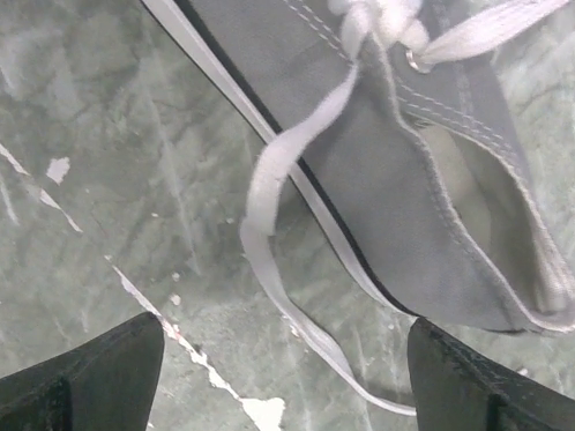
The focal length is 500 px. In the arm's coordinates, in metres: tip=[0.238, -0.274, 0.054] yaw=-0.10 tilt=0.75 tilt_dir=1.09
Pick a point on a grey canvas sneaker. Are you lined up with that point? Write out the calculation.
Grey canvas sneaker: pixel (360, 112)
Spot straight below the gripper: (246, 288)
Offset right in the picture ≈ 0.020 m
Offset up in the picture ≈ 0.061 m
Picture right, in the arm's axes = (cos(yaw), sin(yaw)) = (cos(-0.10), sin(-0.10)) = (0.995, -0.100)
Picture up, in the arm's axes = (-sin(yaw), cos(yaw)) = (0.100, 0.995)
Move = offset right * picture right + offset up * picture up = 0.020 * (0.995, -0.100) + 0.061 * (0.100, 0.995) = (0.026, 0.059) m
Target = tip + move = (0.238, -0.274) + (0.026, 0.059) = (0.264, -0.215) m
Distance to move = sqrt(0.026^2 + 0.059^2) = 0.064 m
Lined up (within 0.02 m)? 0.064 >= 0.02, so no
